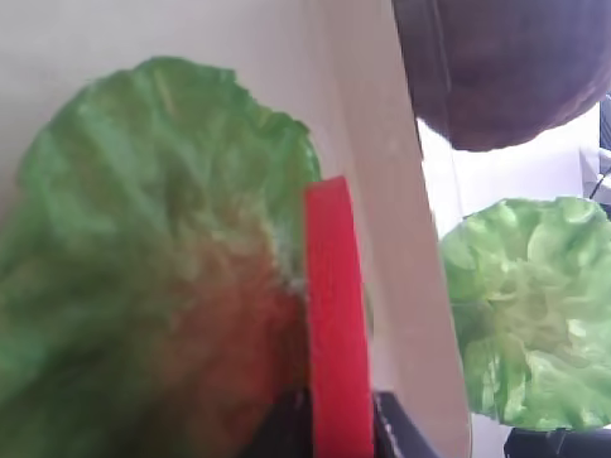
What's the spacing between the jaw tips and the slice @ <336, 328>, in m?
I estimate 0.038 m.
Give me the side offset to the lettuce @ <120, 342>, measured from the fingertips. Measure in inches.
Should be 1.6 in to the left.
